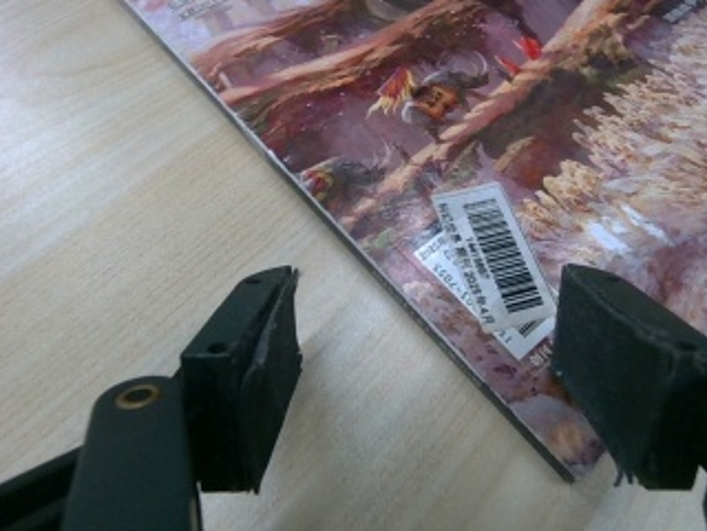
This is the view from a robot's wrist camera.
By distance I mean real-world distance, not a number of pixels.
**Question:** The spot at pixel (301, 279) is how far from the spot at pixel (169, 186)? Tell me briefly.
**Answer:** Around 0.050 m, point to point.

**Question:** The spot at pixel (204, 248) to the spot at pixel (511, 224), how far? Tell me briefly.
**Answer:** Around 0.083 m.

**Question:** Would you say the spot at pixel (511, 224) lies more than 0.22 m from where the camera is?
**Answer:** No.

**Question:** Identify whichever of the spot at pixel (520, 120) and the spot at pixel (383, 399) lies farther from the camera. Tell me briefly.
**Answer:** Looks like the spot at pixel (520, 120).

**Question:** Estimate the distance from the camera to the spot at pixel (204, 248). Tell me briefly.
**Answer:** Maybe 0.132 m.

